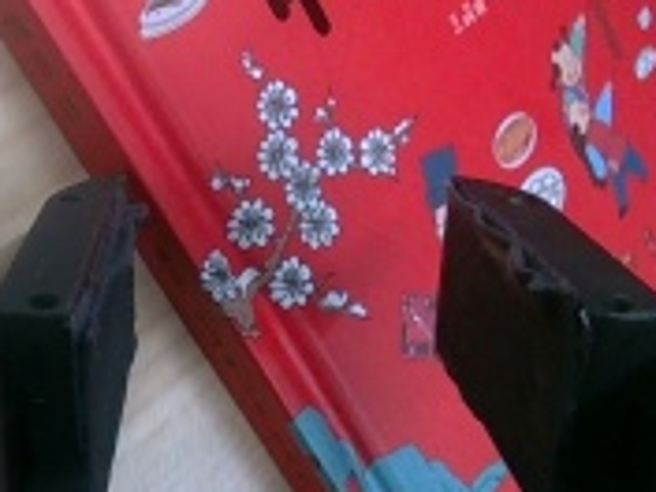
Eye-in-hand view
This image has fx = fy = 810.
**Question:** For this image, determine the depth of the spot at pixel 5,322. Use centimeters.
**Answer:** 6.7

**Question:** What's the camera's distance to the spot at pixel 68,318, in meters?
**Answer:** 0.067

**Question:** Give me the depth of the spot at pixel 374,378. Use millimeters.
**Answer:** 110

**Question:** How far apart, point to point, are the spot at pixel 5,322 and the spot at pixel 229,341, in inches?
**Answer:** 1.8

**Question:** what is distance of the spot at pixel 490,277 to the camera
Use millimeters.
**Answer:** 92

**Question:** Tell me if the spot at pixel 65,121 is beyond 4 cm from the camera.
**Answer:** Yes.

